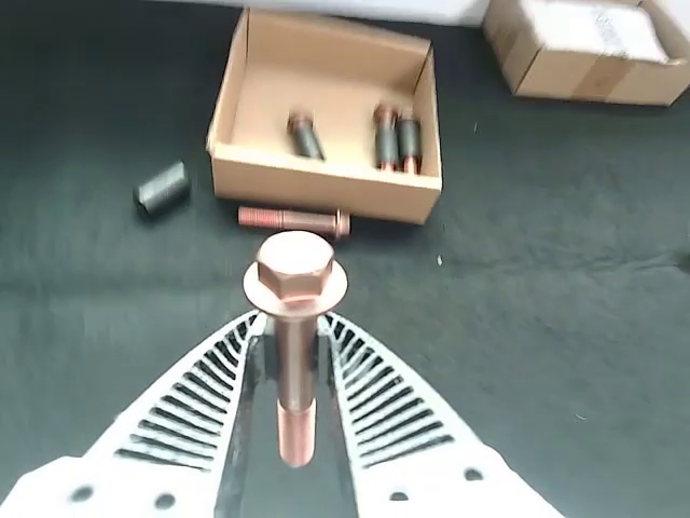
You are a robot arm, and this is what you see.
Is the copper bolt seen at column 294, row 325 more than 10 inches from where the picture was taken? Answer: No.
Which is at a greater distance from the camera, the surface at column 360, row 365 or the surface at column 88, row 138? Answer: The surface at column 88, row 138.
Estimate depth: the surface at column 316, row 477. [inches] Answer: 10.1 inches.
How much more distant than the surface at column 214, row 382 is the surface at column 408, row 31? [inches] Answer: 15.1 inches.
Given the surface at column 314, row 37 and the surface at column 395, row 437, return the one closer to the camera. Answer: The surface at column 395, row 437.
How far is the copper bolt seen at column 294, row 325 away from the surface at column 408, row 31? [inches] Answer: 17.6 inches.
